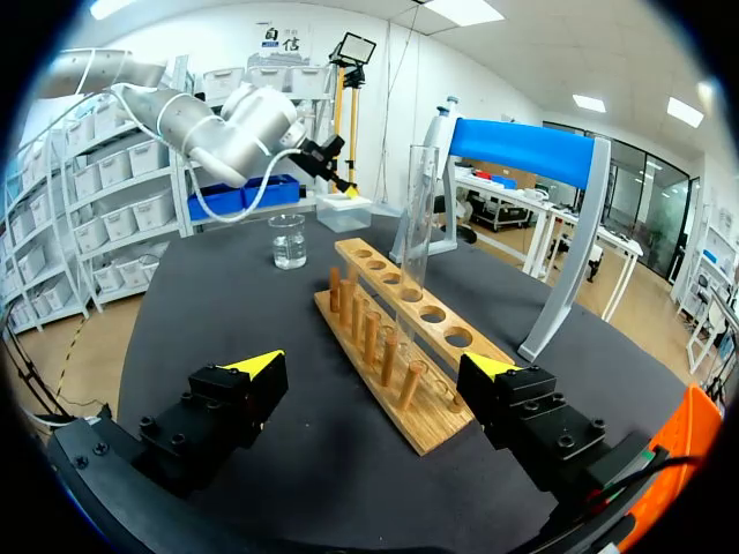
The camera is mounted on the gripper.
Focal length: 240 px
Query: Which one is more in the foreground, point (x=461, y=449) or point (x=356, y=301)?
A. point (x=461, y=449) B. point (x=356, y=301)
Result: A. point (x=461, y=449)
Query: At what distance from the camera does point (x=546, y=164) appear?
A. 111 mm B. 57 mm C. 218 mm D. 427 mm
Result: C. 218 mm
Query: Estimate the distance from the camera to point (x=299, y=351).
A. 75 mm B. 459 mm C. 252 mm D. 138 mm
Result: C. 252 mm
Query: Distance of point (x=263, y=451) from the lens?
A. 273 mm B. 144 mm
Result: B. 144 mm
